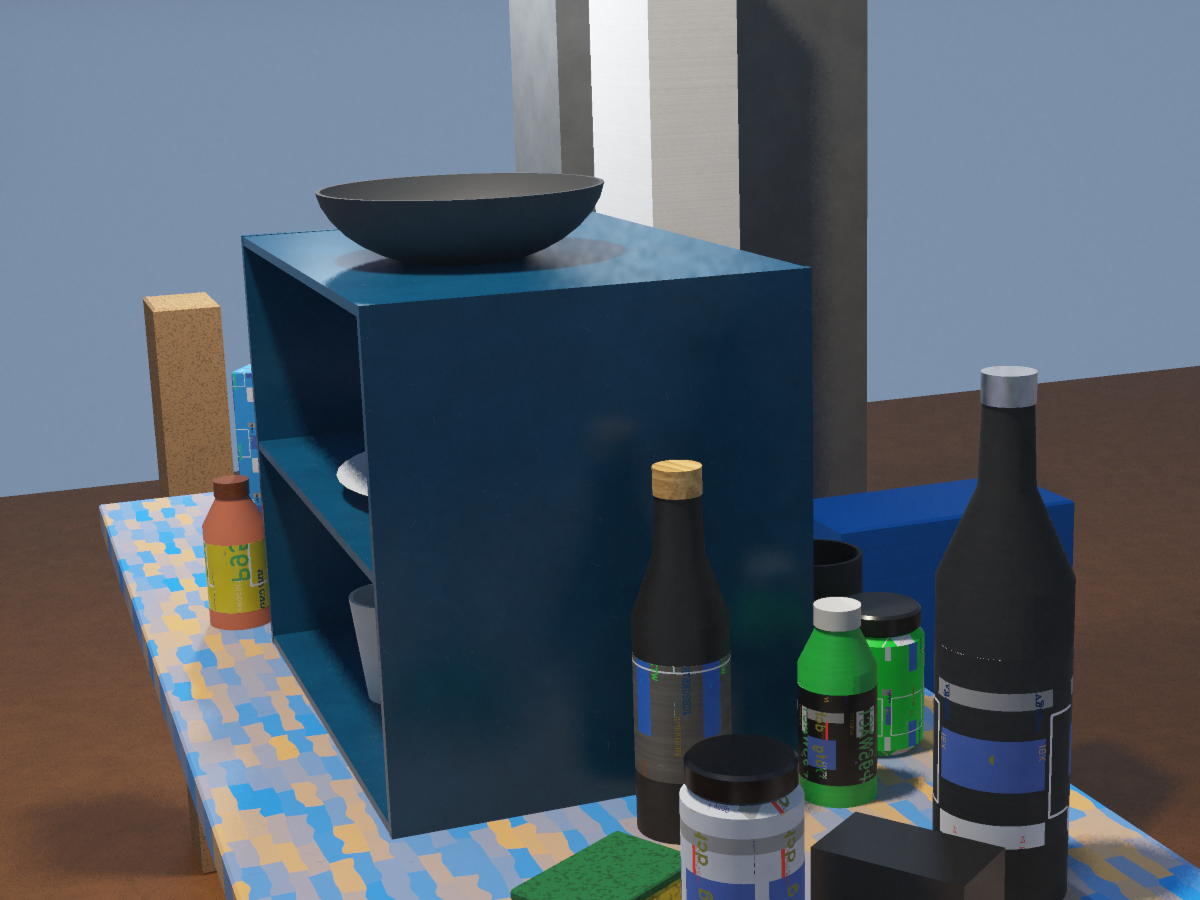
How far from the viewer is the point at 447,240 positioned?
118.7 cm

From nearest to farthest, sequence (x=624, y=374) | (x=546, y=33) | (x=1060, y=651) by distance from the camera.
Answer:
(x=1060, y=651)
(x=624, y=374)
(x=546, y=33)

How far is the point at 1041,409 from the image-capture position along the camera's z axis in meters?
6.264

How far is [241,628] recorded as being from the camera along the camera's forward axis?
1.550 m

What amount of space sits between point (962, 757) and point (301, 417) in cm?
66.9

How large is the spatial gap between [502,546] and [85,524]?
431.5 cm

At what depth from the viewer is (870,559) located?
99.70 inches

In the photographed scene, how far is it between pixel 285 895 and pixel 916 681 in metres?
0.441

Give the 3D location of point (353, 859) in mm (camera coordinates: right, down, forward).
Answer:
(-150, 249, 1121)

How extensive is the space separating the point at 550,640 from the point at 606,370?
0.173m

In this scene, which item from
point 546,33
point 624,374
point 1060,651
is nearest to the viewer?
point 1060,651

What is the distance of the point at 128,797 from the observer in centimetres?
336.0

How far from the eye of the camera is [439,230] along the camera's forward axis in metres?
1.179

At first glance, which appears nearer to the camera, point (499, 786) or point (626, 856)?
point (626, 856)

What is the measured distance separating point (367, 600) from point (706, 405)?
1.155 feet

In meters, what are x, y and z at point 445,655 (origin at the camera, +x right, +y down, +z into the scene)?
(-0.095, 0.126, 1.133)

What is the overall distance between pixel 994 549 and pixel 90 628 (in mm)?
3623

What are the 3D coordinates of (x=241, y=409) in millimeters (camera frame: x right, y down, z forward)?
(-306, -35, 1577)

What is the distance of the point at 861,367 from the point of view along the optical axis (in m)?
3.023

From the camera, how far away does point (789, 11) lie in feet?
9.354

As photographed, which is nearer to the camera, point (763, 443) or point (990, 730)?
point (990, 730)

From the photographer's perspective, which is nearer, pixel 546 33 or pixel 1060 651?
pixel 1060 651

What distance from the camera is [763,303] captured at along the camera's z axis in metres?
1.158
